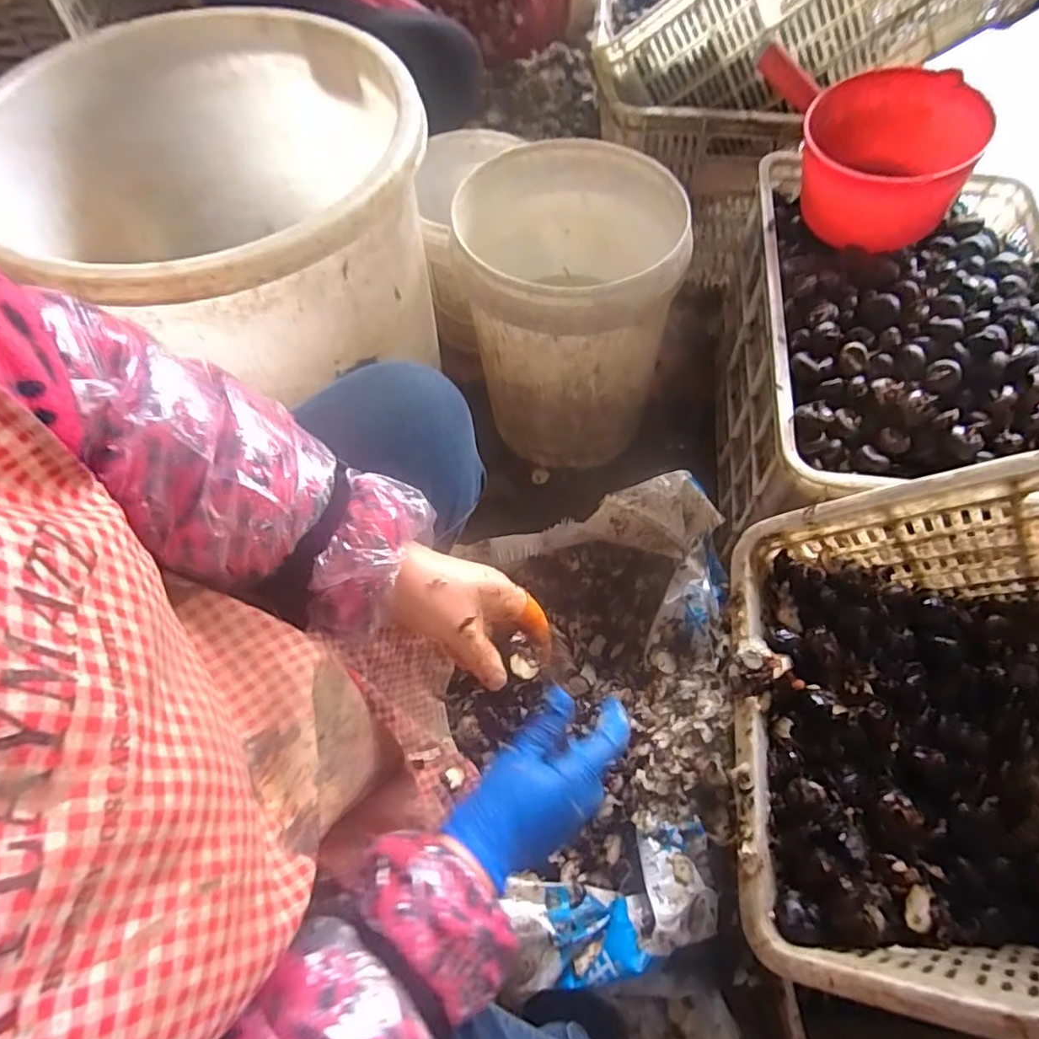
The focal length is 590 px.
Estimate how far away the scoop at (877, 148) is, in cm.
74.7
